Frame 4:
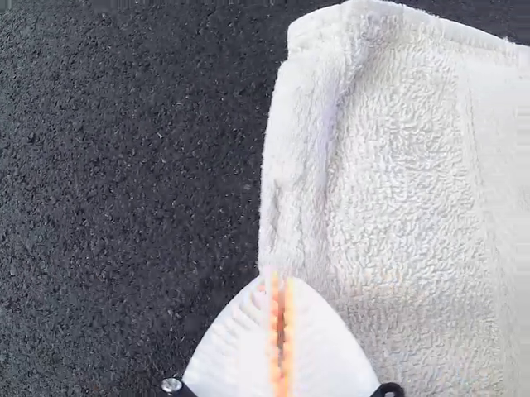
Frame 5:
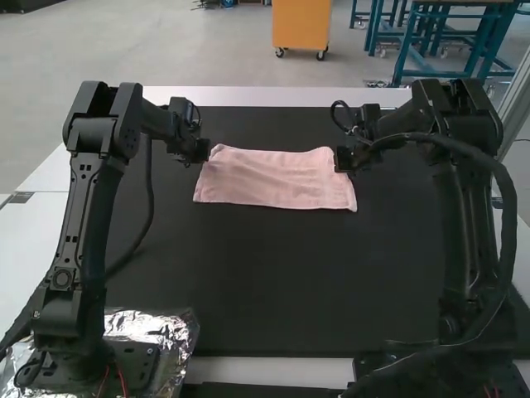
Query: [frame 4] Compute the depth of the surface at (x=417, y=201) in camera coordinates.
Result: About 13.9 cm.
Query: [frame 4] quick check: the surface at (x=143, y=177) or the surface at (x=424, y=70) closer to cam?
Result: The surface at (x=143, y=177).
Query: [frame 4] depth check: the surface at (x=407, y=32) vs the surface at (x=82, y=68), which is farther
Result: The surface at (x=407, y=32).
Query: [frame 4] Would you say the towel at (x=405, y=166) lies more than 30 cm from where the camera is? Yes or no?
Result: No.
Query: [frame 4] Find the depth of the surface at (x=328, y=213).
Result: About 13.6 cm.
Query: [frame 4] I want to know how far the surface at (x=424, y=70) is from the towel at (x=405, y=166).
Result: About 3.5 cm.
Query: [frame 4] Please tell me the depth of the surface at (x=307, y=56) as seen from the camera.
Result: About 14.1 cm.
